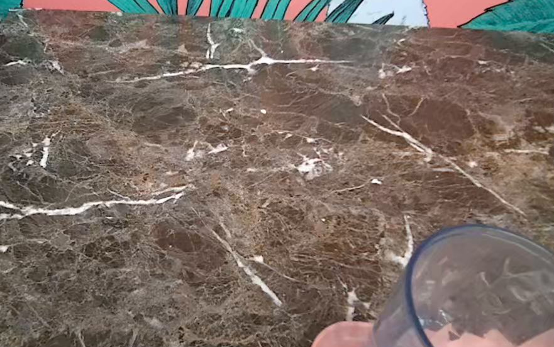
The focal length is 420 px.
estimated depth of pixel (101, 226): 35.6 cm
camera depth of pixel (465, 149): 47.4 cm
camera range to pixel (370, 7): 60.3 cm
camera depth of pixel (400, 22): 61.9 cm
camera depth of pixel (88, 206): 36.6 cm
